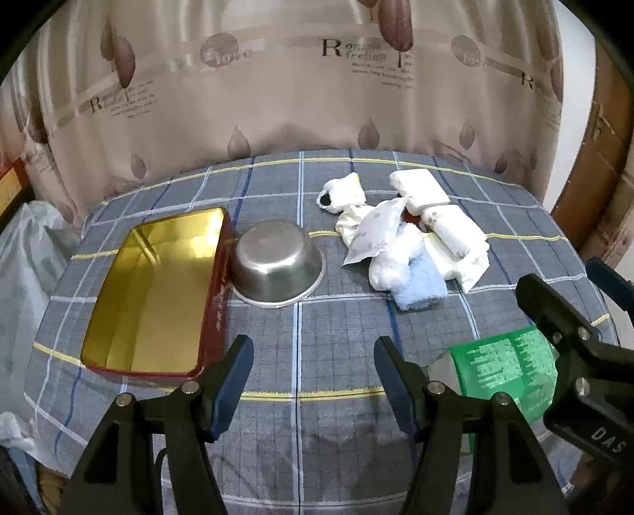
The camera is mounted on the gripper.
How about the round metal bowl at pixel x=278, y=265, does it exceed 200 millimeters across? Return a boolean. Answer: false
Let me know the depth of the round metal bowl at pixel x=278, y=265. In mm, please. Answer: 261
